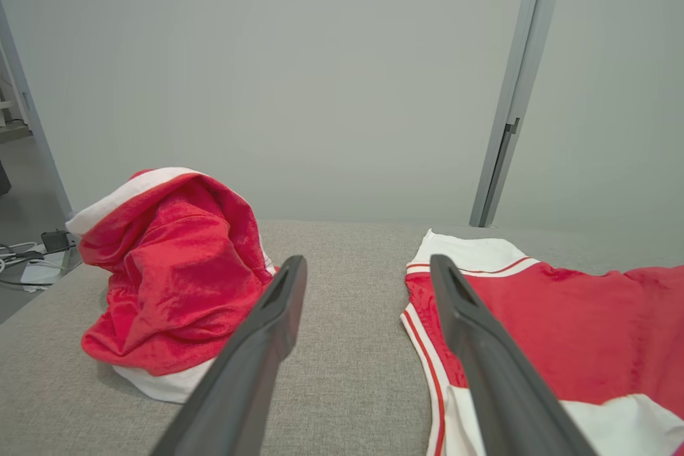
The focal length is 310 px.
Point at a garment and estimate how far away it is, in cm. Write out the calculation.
Location: (168, 233)
Endpoints: (93, 357), (219, 182)
Span in pixels = √((219 − 93)² + (357 − 182)²) = 216 px
Actual span ≈ 14.4 cm
Depth = focal length × actual span / span in pixels = 310 × 14.4 / 216 = 20.7 cm
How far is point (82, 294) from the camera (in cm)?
29.7
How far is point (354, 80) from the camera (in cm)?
61.7
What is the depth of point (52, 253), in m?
0.939
